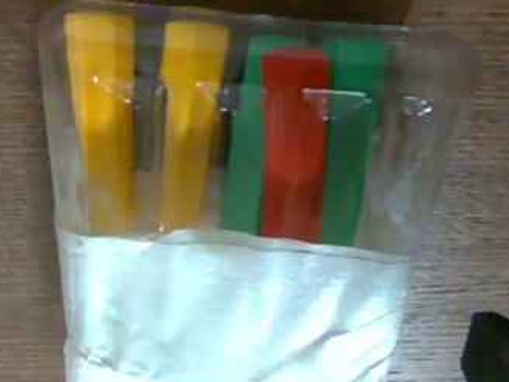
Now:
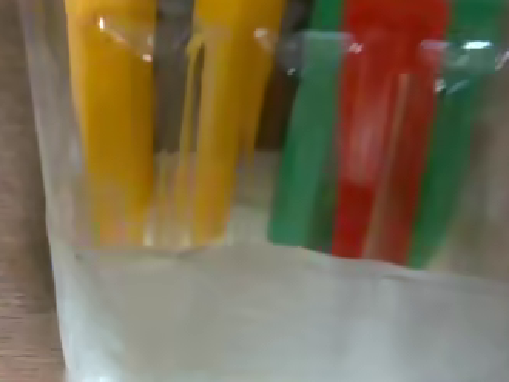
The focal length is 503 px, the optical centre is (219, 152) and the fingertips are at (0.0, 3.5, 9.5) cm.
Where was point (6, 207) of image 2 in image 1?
[20, 214]
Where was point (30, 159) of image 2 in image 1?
[40, 175]
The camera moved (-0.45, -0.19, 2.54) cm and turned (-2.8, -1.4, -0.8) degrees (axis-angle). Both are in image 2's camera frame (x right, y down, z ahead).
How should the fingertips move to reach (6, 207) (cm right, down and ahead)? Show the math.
In image 1: (20, 214)
Lens distortion: small
Corrected for the turn = (20, 214) rotated by (2.8, 1.4, 0.8) degrees = (34, 186)
Shift in x = 34 - 6 = 28 px
Pixels from centre = 34 - 219 = -185 px
Depth = (focal length * move right - pixels from centre * move ahead) / shift = (503 * (-0.45) - (-185) * 2.54) / 28 = (-226.35 - (-469.9)) / 28 = 243.55 / 28 = 8.7 cm
Right of the camera = (x - centre x) * depth / focal length = (6 - 219) * 8.7 / 503 = -3.7 cm
Down from the camera = (y - centre y) * depth / focal length = (207 - 152) * 8.7 / 503 = 1.0 cm
From the fingertips = (right, down, depth) - fingertips = (-3.7, 1.0, 8.7) - (0.0, 3.5, 9.5) = (-3.7, -2.5, -0.8) cm
Between the fingers? no
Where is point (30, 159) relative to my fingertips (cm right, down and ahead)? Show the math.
In image 1: (40, 175)
Lens distortion: small
Corrected for the turn = (40, 175) rotated by (2.8, 1.4, 0.8) degrees = (54, 148)
Shift in x = 54 - 30 = 24 px
Pixels from centre = 54 - 219 = -165 px
Depth = (focal length * move right - pixels from centre * move ahead) / shift = (503 * (-0.45) - (-165) * 2.54) / 24 = (-226.35 - (-419.1)) / 24 = 192.75 / 24 = 8.0 cm
Right of the camera = (x - centre x) * depth / focal length = (30 - 219) * 8.0 / 503 = -3.0 cm
Down from the camera = (y - centre y) * depth / focal length = (159 - 152) * 8.0 / 503 = 0.1 cm
From the fingertips = (right, down, depth) - fingertips = (-3.0, 0.1, 8.0) - (0.0, 3.5, 9.5) = (-3.0, -3.4, -1.5) cm
Between the fingers? no
